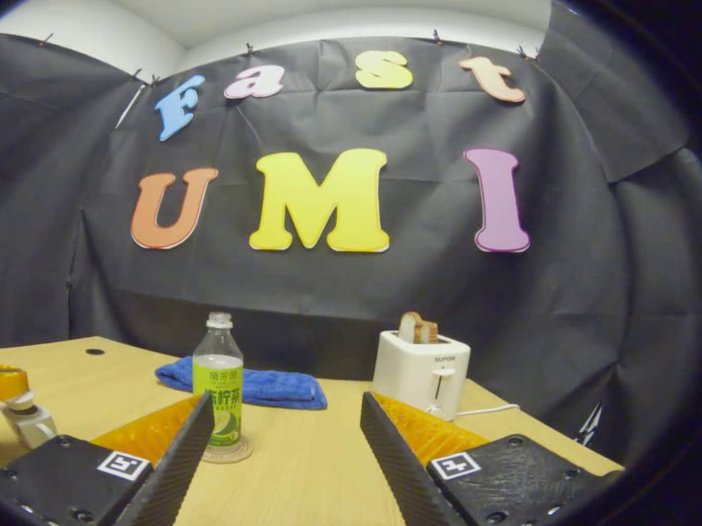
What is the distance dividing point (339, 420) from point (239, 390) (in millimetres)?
229

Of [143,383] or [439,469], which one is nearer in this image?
[439,469]

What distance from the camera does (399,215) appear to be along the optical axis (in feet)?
2.29

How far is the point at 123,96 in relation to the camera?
0.98 metres

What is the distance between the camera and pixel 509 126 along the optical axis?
2.313 ft

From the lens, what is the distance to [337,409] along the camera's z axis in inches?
19.06

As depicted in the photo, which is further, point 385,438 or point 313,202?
point 313,202

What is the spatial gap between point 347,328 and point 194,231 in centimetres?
54.0

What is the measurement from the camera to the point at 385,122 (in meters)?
0.79

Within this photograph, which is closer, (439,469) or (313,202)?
(439,469)

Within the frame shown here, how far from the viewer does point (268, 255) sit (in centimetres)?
71.0

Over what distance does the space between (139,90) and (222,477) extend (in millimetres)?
2056

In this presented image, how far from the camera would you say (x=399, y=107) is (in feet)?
2.62

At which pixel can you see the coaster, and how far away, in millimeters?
[229,452], 271 millimeters

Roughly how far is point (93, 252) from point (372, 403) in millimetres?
1175

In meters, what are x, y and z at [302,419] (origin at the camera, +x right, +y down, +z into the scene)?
(-0.070, 0.308, 0.426)

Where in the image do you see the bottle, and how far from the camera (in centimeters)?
[218, 381], 27.5 centimeters

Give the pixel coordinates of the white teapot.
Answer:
[34,427]

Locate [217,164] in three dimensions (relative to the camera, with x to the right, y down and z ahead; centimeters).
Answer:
(-42.0, -37.4, 81.7)

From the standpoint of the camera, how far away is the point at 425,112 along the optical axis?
778mm
